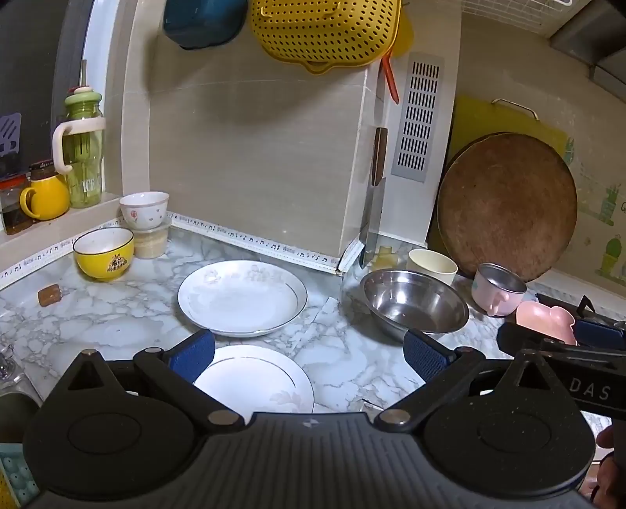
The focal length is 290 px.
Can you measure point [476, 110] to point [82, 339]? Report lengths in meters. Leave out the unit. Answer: 0.929
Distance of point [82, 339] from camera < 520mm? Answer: yes
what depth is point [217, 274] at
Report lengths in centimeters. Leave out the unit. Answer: 50.5
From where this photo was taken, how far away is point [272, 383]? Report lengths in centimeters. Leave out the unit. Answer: 32.9
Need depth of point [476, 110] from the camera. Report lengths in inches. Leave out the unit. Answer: 22.5
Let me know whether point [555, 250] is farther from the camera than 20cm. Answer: yes
